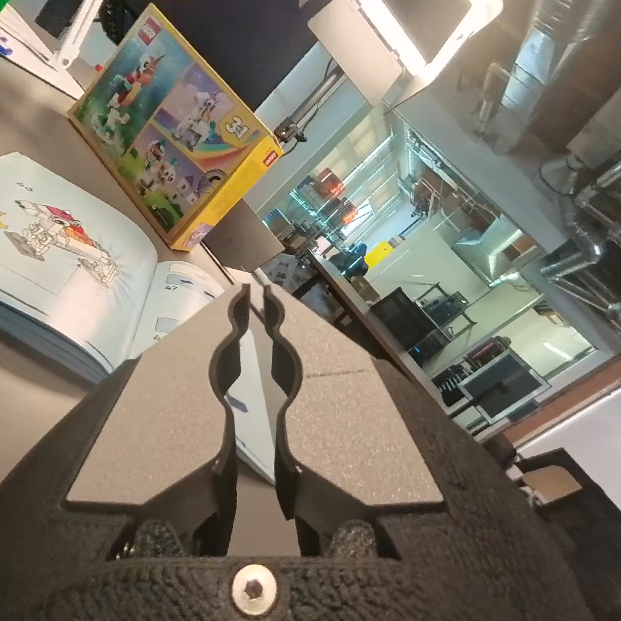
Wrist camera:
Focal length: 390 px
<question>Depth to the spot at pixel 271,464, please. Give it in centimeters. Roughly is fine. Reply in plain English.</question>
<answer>The z-distance from the camera to the spot at pixel 271,464 is 25 centimetres.</answer>
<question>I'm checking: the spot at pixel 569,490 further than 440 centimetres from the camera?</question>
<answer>no</answer>
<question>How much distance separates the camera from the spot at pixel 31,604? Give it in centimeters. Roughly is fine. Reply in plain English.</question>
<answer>Along the camera's viewing axis, the spot at pixel 31,604 is 4 centimetres out.</answer>
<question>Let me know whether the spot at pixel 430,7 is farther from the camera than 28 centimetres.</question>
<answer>yes</answer>
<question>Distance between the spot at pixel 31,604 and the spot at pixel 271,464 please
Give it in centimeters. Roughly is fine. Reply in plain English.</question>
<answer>The spot at pixel 271,464 lies at a distance from the spot at pixel 31,604 of about 21 centimetres.</answer>
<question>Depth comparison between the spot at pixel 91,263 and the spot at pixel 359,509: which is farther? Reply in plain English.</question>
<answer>In this photo, of the spot at pixel 91,263 and the spot at pixel 359,509, the more distant one is the spot at pixel 91,263.</answer>
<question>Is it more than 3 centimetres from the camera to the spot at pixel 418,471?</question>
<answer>yes</answer>
